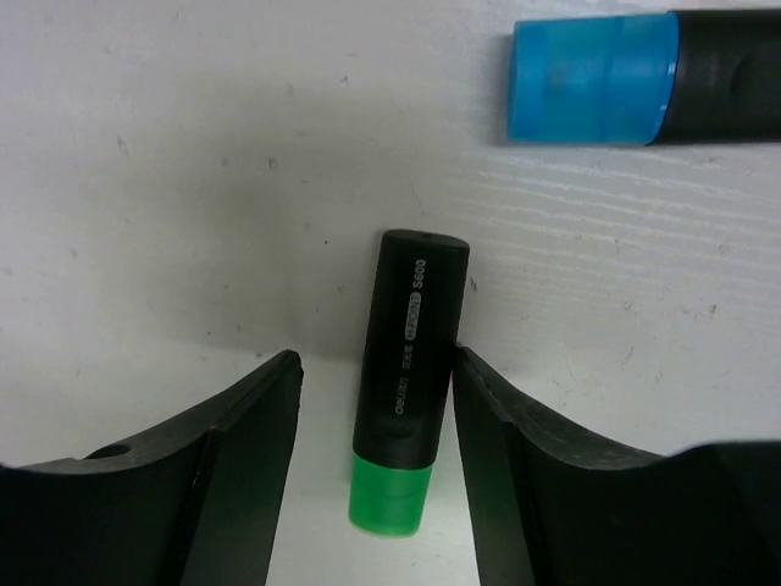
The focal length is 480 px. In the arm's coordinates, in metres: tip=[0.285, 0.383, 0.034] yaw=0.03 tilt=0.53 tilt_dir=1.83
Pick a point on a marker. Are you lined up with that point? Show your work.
Marker: at (687, 76)
Where the gripper would land: (376, 358)
Gap right in the image ≈ 0.069 m
Gap up in the image ≈ 0.077 m
Image right, in the arm's axes = (cos(yaw), sin(yaw)) = (cos(0.03), sin(0.03)) = (1.000, 0.030)
Image up, in the arm's axes = (-sin(yaw), cos(yaw)) = (-0.030, 1.000)
Move = gap right × image right + gap up × image up = 0.069 × (1.000, 0.030) + 0.077 × (-0.030, 1.000) = (0.067, 0.079) m
Target = tip + move = (0.285, 0.383) + (0.067, 0.079) = (0.352, 0.462) m
Distance to move = √(0.067² + 0.079²) = 0.104 m
Lined up (within 0.02 m)? 0.104 ≥ 0.02, so no
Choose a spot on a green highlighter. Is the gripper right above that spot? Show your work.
Green highlighter: at (421, 267)
Where the gripper would land: (376, 358)
Gap right in the image ≈ 0.015 m
Gap up in the image ≈ 0.033 m
Image right, in the arm's axes = (cos(yaw), sin(yaw)) = (cos(0.03), sin(0.03)) = (1.000, 0.030)
Image up, in the arm's axes = (-sin(yaw), cos(yaw)) = (-0.030, 1.000)
Move = gap right × image right + gap up × image up = 0.015 × (1.000, 0.030) + 0.033 × (-0.030, 1.000) = (0.014, 0.033) m
Target = tip + move = (0.285, 0.383) + (0.014, 0.033) = (0.299, 0.416) m
Distance to move = √(0.014² + 0.033²) = 0.036 m
Lined up (within 0.02 m)? 0.036 ≥ 0.02, so no
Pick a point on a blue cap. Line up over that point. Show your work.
Blue cap: at (592, 79)
Where the gripper would land: (376, 358)
Gap right in the image ≈ 0.050 m
Gap up in the image ≈ 0.077 m
Image right, in the arm's axes = (cos(yaw), sin(yaw)) = (cos(0.03), sin(0.03)) = (1.000, 0.030)
Image up, in the arm's axes = (-sin(yaw), cos(yaw)) = (-0.030, 1.000)
Move = gap right × image right + gap up × image up = 0.050 × (1.000, 0.030) + 0.077 × (-0.030, 1.000) = (0.048, 0.079) m
Target = tip + move = (0.285, 0.383) + (0.048, 0.079) = (0.333, 0.462) m
Distance to move = √(0.048² + 0.079²) = 0.092 m
Lined up before the move (within 0.02 m)? 0.092 ≥ 0.02, so no
